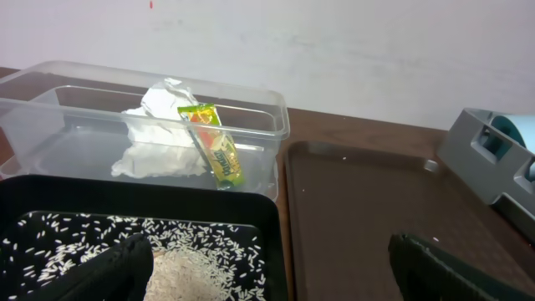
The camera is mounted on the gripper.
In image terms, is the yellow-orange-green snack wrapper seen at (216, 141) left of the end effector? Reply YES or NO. YES.
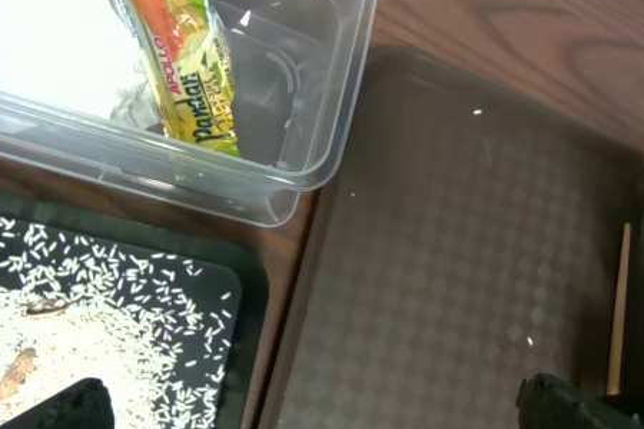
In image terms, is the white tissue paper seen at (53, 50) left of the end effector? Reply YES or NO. YES.
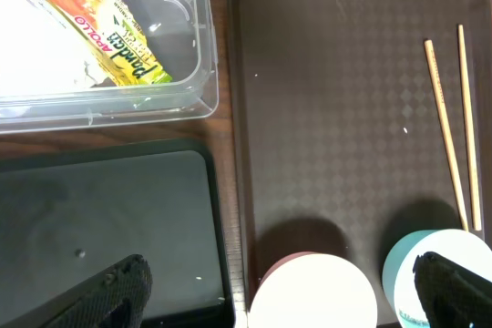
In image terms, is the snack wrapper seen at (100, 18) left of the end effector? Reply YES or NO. YES.
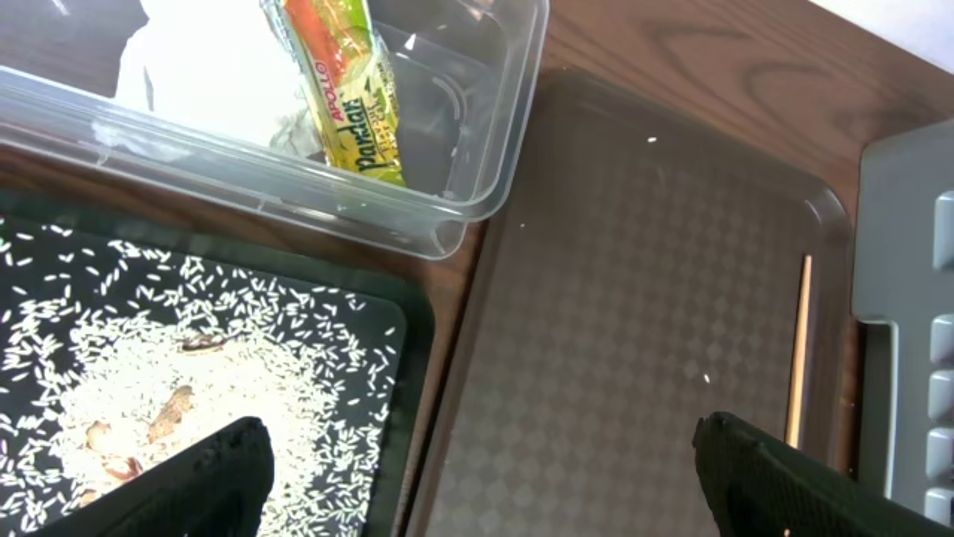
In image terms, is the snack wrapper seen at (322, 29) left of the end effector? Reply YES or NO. YES.
